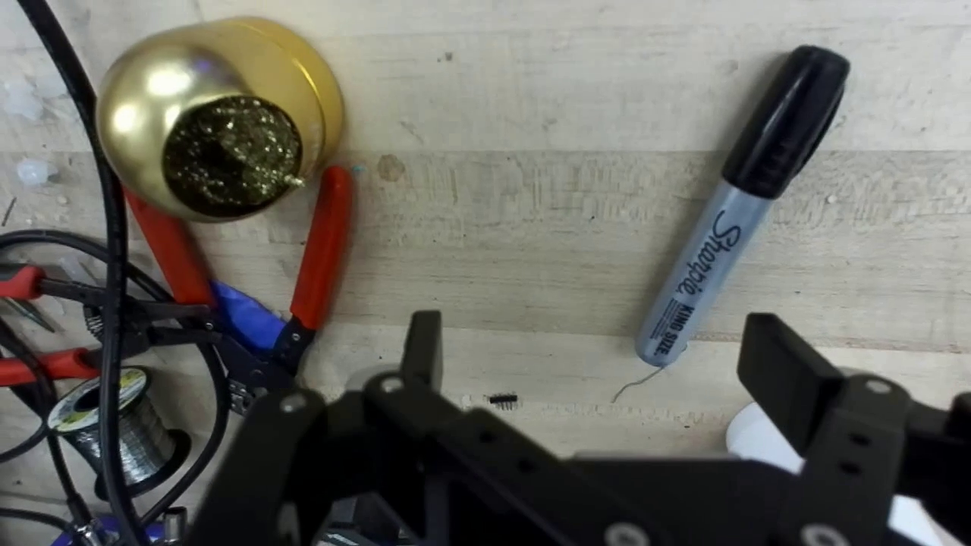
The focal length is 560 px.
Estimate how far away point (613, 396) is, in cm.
28.8
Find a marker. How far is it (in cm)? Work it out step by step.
Position in the image: (705, 265)
Opposite edges: (644, 361), (833, 51)
Size in the image = sqrt((833 - 644)^2 + (361 - 51)^2) = 363 px
Real size ≈ 14.1 cm
Depth = focal length * real size / size in the image = 560 * 14.1 / 363 = 21.8 cm
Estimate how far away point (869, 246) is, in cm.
22.7
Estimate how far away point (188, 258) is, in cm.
27.2
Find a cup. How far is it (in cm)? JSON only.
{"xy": [762, 440], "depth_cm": 26.0}
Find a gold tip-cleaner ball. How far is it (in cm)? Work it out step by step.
Position in the image: (219, 114)
Opposite edges: (101, 144), (340, 96)
Size in the image = sqrt((340 - 101)^2 + (144 - 96)^2) = 244 px
Real size ≈ 8.3 cm
Depth = focal length * real size / size in the image = 560 * 8.3 / 244 = 19.0 cm
